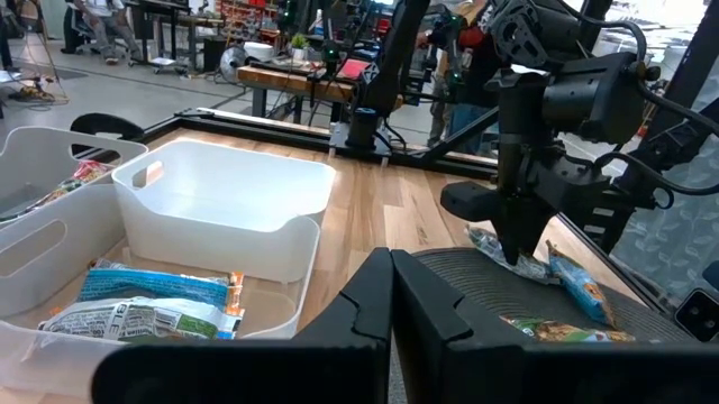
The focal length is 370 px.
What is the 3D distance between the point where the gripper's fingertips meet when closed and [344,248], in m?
0.33

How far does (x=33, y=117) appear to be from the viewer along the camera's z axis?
2.22m

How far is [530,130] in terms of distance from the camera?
0.38m

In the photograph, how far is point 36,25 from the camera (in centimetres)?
311.3

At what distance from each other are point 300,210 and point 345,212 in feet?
0.27

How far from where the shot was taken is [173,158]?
423mm

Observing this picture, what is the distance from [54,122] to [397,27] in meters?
2.52

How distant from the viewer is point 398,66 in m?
0.64

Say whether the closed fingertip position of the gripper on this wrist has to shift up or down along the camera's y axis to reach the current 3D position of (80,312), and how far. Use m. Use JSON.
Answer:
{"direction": "down", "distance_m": 0.055}

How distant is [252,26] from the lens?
11.660 ft

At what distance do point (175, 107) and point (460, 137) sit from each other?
9.242ft

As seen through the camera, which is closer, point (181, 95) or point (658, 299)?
point (658, 299)

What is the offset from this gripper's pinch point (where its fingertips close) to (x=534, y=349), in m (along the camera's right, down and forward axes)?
(0.007, -0.005, -0.074)

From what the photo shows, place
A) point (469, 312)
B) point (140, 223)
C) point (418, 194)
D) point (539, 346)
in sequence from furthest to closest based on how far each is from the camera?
point (418, 194), point (140, 223), point (469, 312), point (539, 346)

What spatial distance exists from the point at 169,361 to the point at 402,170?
67.5 cm

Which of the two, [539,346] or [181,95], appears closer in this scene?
[539,346]

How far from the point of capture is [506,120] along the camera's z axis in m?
0.39

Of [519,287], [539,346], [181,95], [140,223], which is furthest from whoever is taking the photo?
[181,95]

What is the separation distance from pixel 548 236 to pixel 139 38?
14.395ft

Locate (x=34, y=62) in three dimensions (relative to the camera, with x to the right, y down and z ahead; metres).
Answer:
(-2.653, -1.160, 2.911)

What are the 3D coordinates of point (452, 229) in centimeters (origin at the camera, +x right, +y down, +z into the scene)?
(12.7, 3.4, 51.6)

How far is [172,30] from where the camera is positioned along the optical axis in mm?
3650

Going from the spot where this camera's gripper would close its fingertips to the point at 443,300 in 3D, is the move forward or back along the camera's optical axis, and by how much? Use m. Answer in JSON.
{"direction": "back", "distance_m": 0.038}

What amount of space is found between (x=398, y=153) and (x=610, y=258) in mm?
384

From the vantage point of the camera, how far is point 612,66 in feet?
1.02

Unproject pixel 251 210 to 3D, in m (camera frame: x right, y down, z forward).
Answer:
(-0.138, 0.006, 0.452)

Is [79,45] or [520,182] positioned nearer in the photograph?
[520,182]
